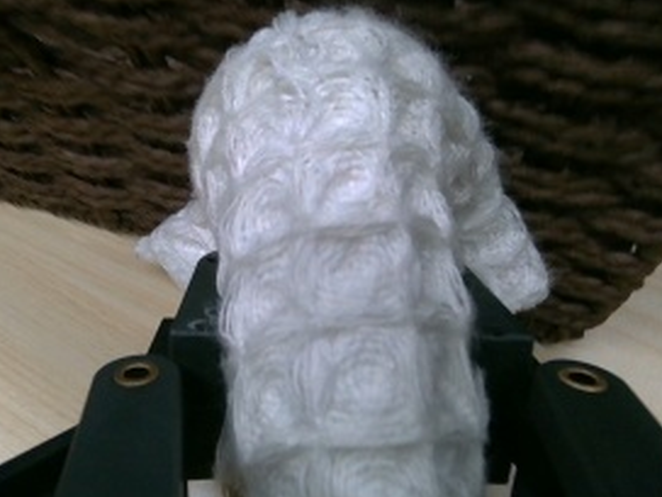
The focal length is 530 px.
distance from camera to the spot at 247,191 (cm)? It's roughly 7.2 centimeters from the lens.
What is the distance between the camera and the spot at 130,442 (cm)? It's about 5.5 centimeters away.
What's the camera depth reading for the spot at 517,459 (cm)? It's roughly 7.6 centimeters from the lens.
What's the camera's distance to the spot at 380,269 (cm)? The camera is 6.4 centimeters from the spot at 380,269.
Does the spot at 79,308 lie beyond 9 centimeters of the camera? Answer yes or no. yes
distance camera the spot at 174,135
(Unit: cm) It's about 11.8 centimeters away.
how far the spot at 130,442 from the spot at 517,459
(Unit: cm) approx 5.2 centimeters
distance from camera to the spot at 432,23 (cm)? Roughly 7.6 centimeters.
